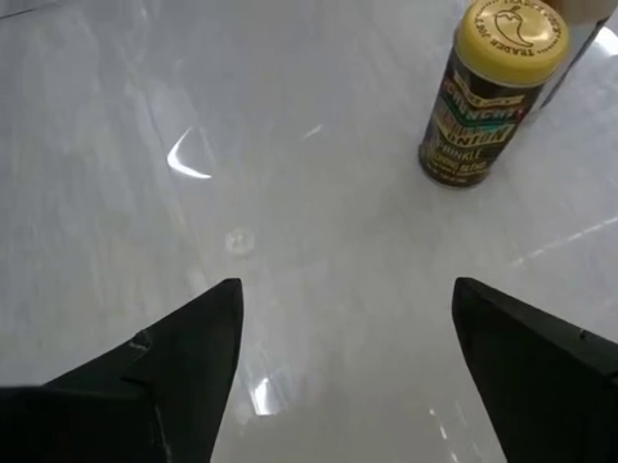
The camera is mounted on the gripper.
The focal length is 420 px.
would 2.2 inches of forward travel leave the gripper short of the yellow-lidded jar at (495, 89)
Yes

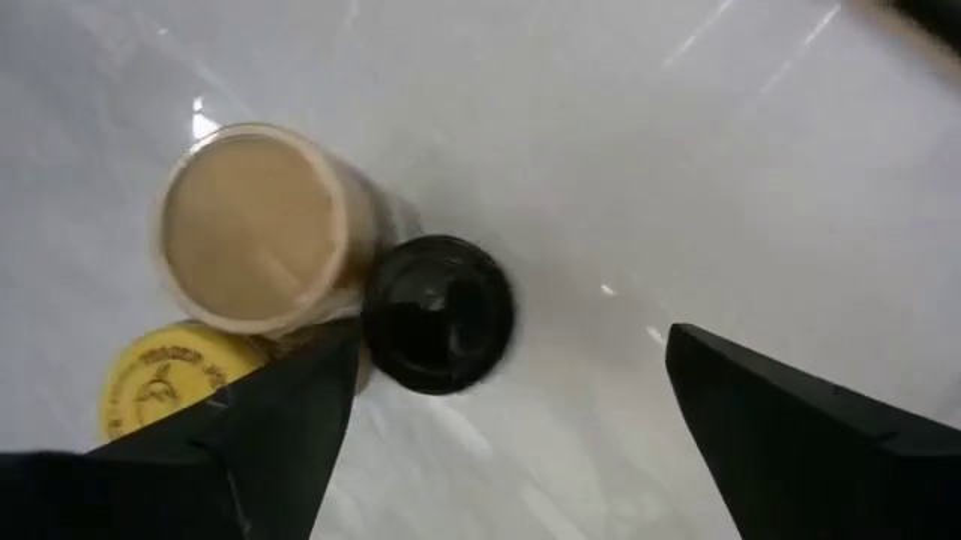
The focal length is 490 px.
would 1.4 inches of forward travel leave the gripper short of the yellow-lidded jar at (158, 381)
No

